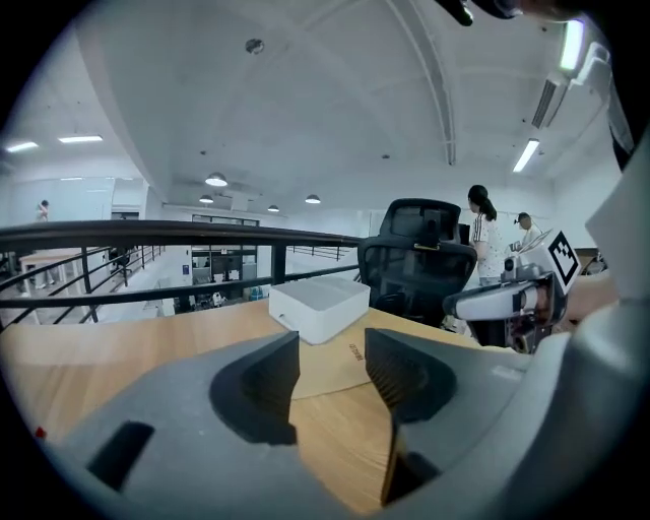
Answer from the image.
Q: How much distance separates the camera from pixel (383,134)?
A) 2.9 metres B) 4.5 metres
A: A
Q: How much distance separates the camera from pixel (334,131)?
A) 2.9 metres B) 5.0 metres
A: A
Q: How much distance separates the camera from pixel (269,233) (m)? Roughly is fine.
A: 0.6 metres.
